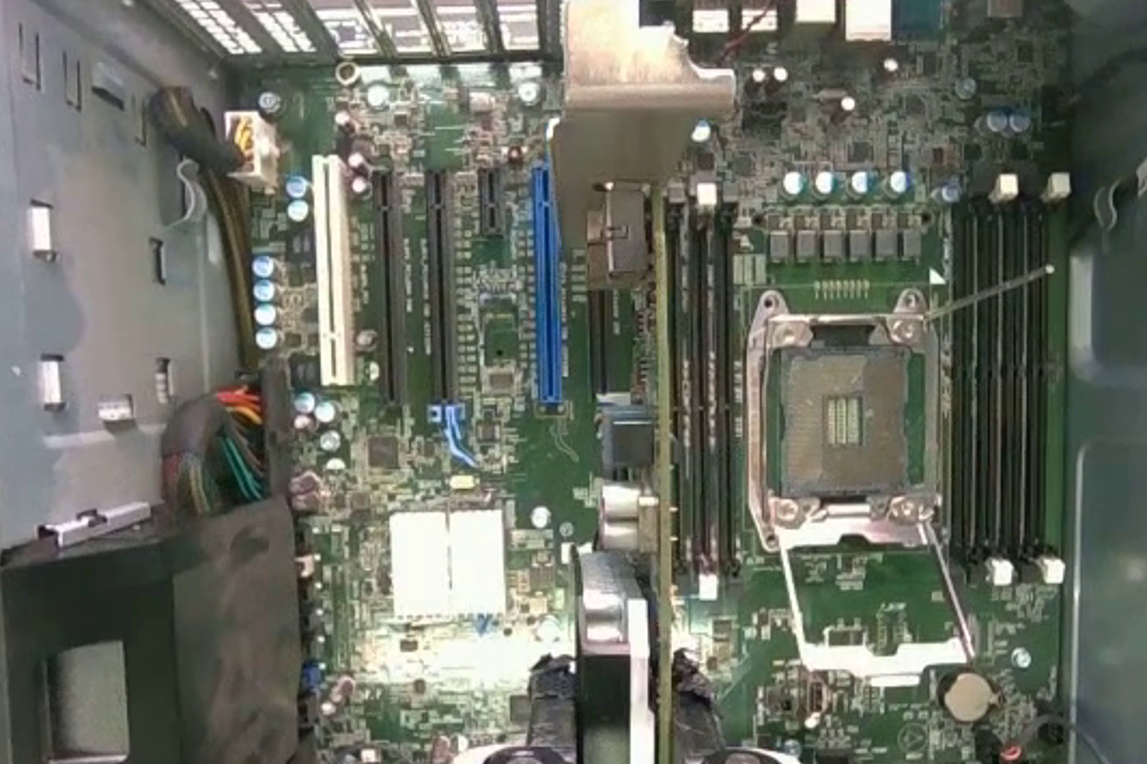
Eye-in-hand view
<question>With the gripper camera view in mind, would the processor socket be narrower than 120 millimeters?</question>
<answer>yes</answer>
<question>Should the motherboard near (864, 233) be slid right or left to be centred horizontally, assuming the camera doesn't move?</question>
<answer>left</answer>
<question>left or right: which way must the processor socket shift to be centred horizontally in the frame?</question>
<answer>left</answer>
